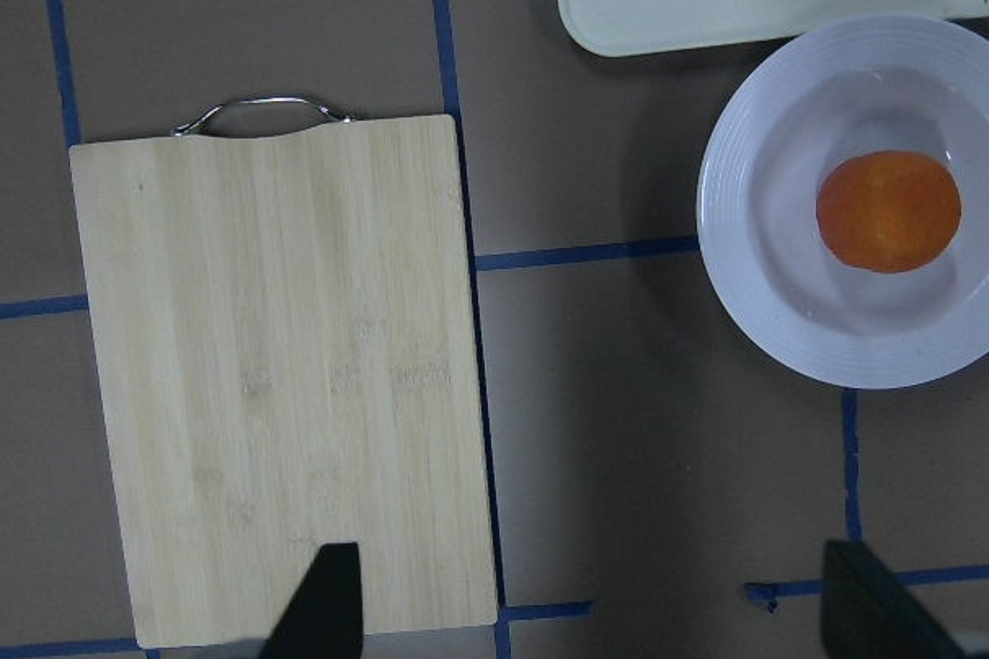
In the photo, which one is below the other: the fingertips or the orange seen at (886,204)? The fingertips.
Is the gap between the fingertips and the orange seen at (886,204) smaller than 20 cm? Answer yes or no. No.
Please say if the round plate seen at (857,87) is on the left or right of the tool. Right.
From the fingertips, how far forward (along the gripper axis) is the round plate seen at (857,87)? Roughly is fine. 0.31 m.
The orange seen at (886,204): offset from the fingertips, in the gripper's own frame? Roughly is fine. Right by 0.18 m; up by 0.07 m; forward by 0.26 m.
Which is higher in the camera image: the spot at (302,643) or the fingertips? The fingertips.
